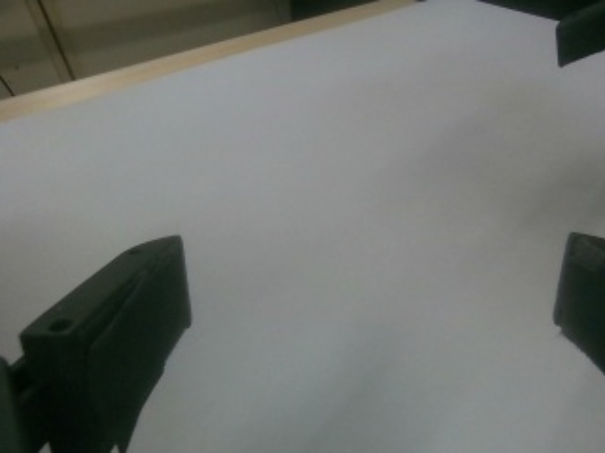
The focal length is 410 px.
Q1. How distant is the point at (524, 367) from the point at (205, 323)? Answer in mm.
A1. roughly 144mm

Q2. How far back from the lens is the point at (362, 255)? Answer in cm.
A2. 22.3cm from the camera.

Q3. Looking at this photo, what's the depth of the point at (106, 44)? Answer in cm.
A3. Its depth is about 136.7cm.

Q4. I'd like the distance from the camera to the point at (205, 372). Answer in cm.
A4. Around 17.6cm.

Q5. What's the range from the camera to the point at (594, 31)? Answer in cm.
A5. The depth is 19.8cm.

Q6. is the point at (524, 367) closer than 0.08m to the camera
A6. No

